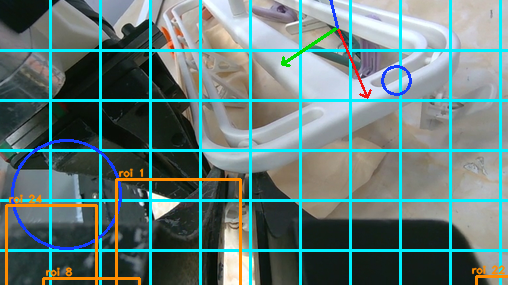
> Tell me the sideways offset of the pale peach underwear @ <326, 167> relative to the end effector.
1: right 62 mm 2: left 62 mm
1
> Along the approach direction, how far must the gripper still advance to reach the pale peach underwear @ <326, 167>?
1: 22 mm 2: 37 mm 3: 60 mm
2
